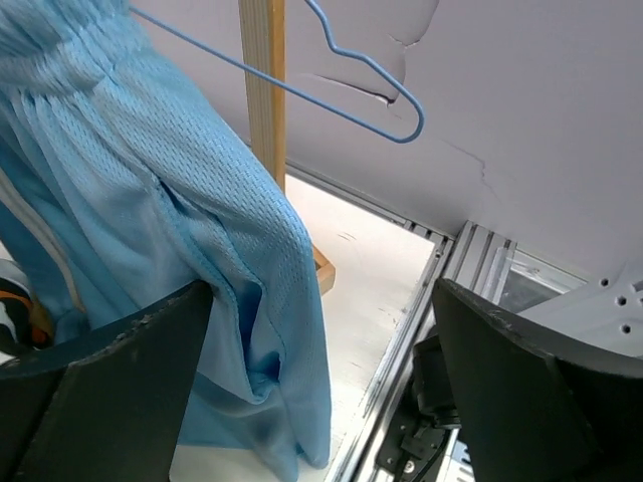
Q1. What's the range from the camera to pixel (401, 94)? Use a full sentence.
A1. As far as I can tell, pixel (401, 94) is 22.0 inches from the camera.

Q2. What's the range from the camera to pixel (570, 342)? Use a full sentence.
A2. As far as I can tell, pixel (570, 342) is 3.3 inches from the camera.

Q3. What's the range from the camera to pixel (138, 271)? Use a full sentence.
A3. As far as I can tell, pixel (138, 271) is 5.8 inches from the camera.

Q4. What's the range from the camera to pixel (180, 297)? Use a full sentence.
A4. As far as I can tell, pixel (180, 297) is 4.8 inches from the camera.

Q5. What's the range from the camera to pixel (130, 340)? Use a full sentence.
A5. As far as I can tell, pixel (130, 340) is 3.5 inches from the camera.

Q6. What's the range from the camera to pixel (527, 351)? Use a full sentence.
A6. As far as I can tell, pixel (527, 351) is 3.1 inches from the camera.

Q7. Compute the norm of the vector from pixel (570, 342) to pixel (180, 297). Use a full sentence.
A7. Pixel (180, 297) lies at a distance from pixel (570, 342) of about 4.1 inches.

